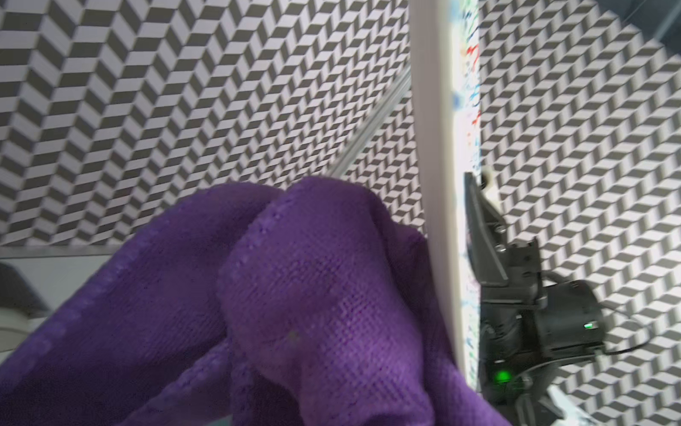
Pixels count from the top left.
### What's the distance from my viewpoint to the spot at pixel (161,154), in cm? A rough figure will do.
52 cm

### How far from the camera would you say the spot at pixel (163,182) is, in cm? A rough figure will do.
57 cm

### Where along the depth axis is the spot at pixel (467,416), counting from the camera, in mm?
62 mm

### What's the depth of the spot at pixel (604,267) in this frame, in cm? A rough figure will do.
57 cm

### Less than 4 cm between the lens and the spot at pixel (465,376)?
no

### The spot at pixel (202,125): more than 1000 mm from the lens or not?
no

